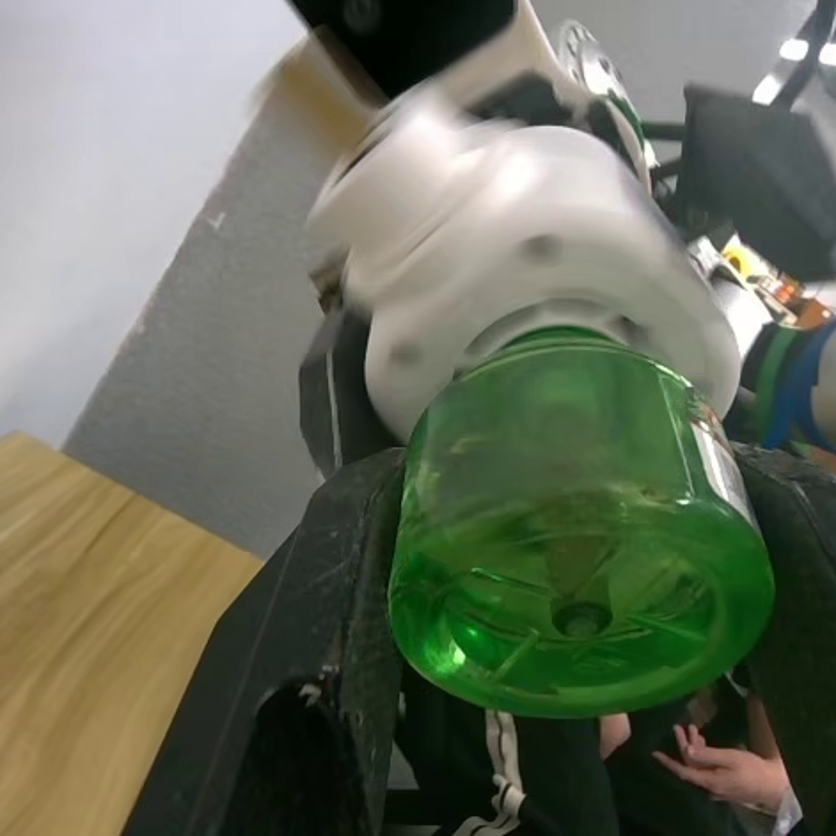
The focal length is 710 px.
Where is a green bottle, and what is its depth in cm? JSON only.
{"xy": [577, 535], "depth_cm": 7.2}
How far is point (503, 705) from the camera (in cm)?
8.4
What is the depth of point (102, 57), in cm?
32.7
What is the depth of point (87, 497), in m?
0.460
